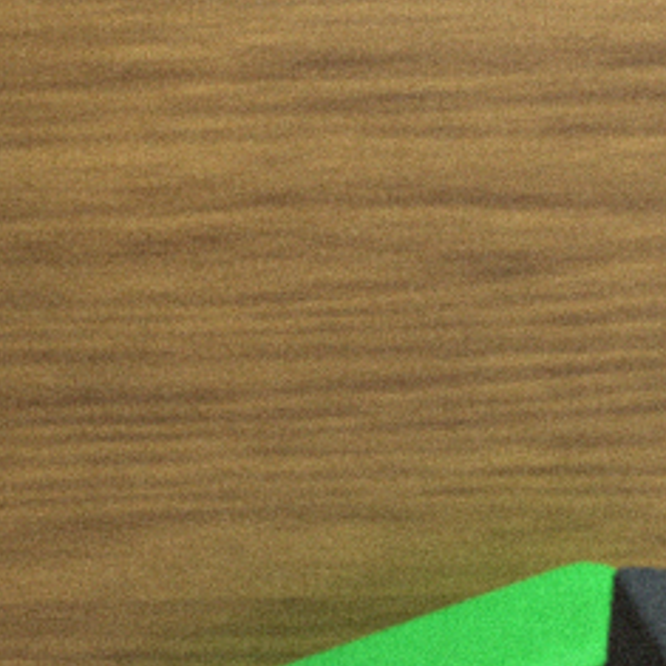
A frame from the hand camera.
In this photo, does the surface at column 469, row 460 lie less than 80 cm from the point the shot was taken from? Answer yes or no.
yes
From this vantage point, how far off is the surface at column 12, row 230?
about 28.6 cm
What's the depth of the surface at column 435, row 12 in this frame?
about 27.1 cm
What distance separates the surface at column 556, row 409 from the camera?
about 30.8 cm
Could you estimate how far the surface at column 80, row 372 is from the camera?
about 30.0 cm
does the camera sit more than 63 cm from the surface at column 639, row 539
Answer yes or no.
no
